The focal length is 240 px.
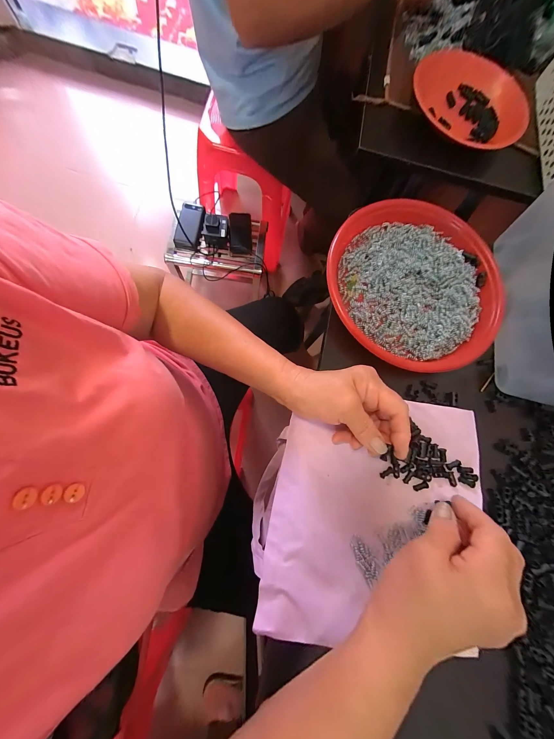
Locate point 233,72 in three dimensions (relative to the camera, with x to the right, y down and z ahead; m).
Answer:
(-0.096, -0.666, 0.548)

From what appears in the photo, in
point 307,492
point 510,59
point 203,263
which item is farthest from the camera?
point 203,263

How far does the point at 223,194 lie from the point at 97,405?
136.8 cm

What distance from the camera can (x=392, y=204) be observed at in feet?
1.12

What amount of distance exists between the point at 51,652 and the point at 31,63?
2.25m

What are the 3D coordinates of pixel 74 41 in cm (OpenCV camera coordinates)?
(-98.6, -160.3, 118.9)

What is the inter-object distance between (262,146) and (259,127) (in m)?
0.06

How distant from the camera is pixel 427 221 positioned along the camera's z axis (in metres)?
0.36

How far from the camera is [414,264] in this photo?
0.33 meters

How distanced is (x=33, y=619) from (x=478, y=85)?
84.4 centimetres

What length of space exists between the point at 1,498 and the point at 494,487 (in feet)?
1.52

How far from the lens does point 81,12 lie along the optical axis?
1.22 meters

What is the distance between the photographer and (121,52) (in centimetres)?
118.1

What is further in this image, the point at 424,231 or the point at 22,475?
the point at 424,231

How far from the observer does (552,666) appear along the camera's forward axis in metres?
0.25

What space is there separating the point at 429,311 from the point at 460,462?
194mm

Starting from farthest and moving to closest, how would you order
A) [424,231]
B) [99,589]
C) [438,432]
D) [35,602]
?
[424,231]
[438,432]
[99,589]
[35,602]

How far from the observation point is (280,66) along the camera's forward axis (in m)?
0.53

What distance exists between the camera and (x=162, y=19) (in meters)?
1.38

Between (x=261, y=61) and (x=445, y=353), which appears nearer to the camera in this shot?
(x=445, y=353)

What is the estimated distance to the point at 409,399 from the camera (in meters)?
0.30

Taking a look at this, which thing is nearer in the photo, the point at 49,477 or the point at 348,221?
the point at 49,477

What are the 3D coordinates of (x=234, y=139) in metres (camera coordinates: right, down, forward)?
(-0.116, -0.631, 0.669)
